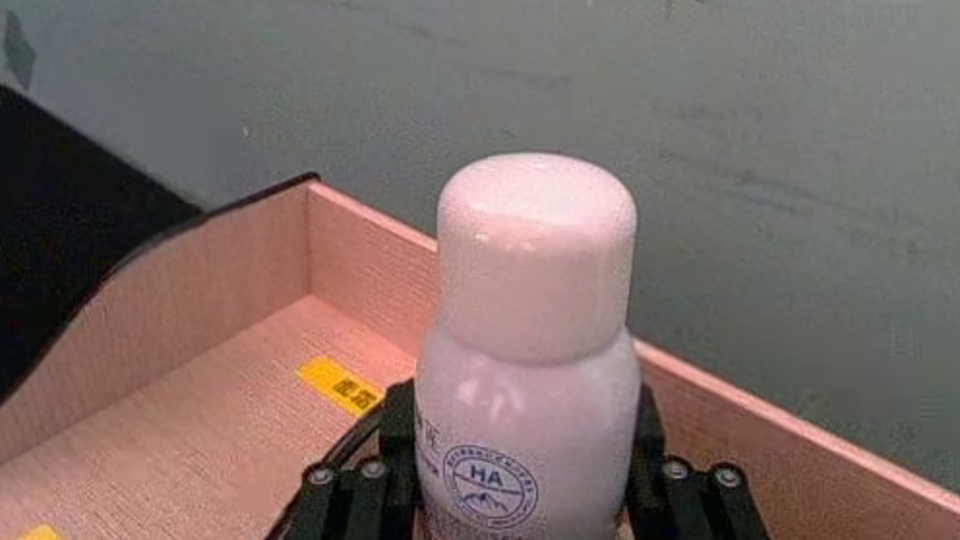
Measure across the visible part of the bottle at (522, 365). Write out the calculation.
Real span ≈ 3.8 cm
Opposite edges: (419, 365), (637, 365)
Span in pixels = 637 - 419 = 218 px
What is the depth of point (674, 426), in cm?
22.8
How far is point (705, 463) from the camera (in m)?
0.225
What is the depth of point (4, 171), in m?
0.578
